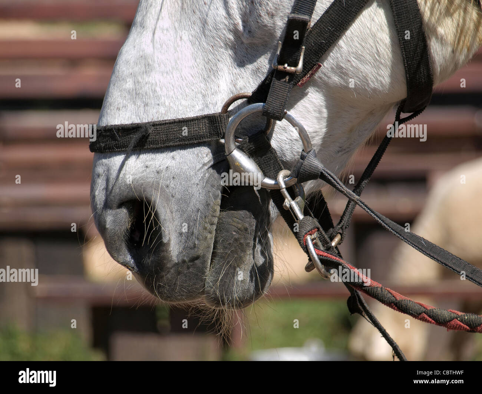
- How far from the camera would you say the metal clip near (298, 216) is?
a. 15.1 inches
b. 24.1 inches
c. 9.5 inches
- b. 24.1 inches
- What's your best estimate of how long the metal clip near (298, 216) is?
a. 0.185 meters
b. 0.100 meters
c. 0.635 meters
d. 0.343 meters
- b. 0.100 meters
